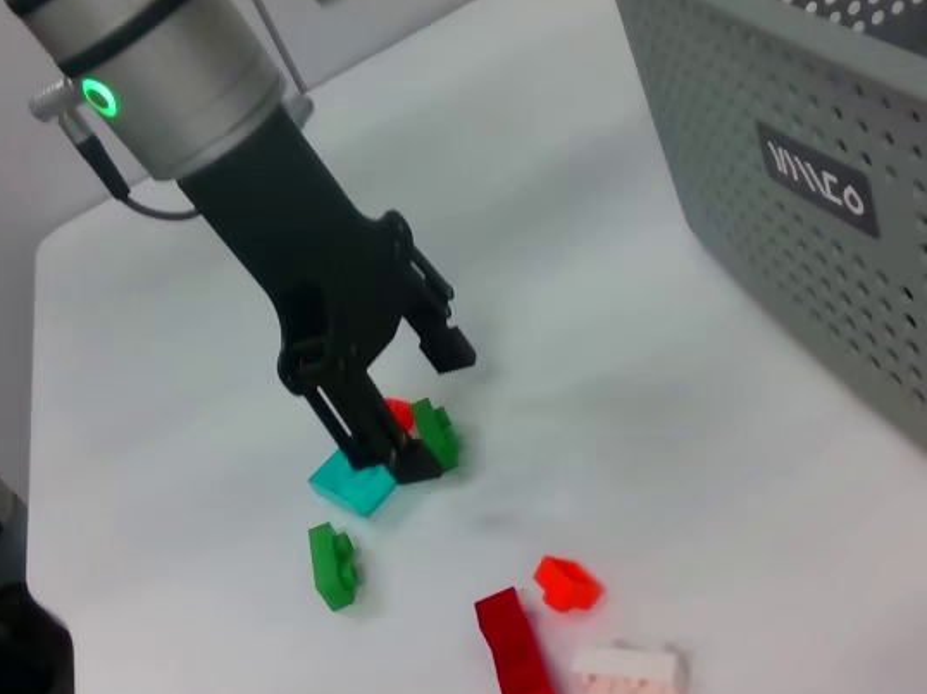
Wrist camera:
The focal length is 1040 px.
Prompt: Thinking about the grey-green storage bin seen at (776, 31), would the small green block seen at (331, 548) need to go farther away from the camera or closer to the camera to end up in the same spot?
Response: closer

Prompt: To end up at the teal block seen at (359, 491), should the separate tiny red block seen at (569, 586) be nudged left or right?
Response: left

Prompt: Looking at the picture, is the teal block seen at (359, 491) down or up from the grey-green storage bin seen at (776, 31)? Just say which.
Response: down

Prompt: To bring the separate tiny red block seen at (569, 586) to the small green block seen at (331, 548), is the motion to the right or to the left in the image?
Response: left

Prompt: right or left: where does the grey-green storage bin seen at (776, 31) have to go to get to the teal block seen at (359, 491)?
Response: left

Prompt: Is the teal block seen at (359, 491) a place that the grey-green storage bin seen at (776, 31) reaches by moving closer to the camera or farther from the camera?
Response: farther

